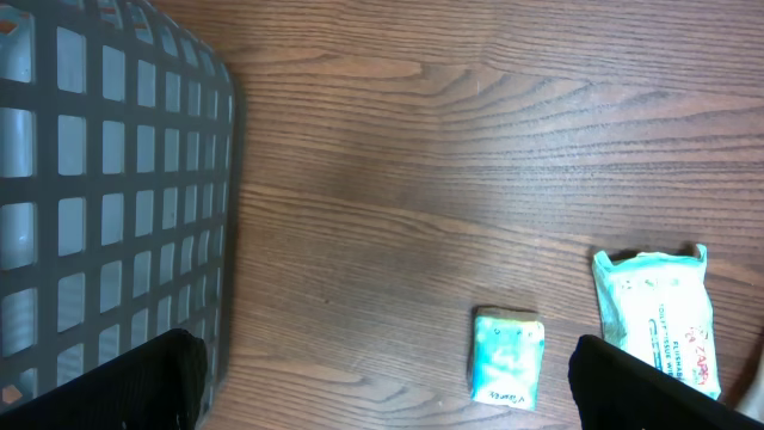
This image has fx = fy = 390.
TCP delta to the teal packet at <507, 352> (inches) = right: 4; down: 6; forward: 6
